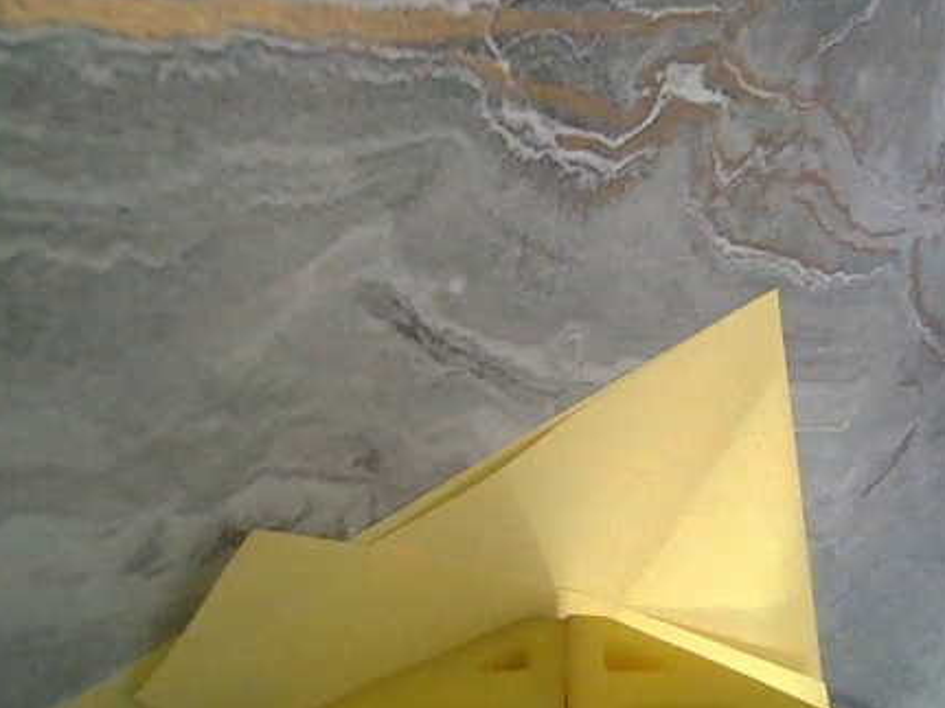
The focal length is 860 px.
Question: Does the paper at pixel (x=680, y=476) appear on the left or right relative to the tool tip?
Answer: right

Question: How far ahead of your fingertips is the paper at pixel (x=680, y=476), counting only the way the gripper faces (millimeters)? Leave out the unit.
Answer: 17

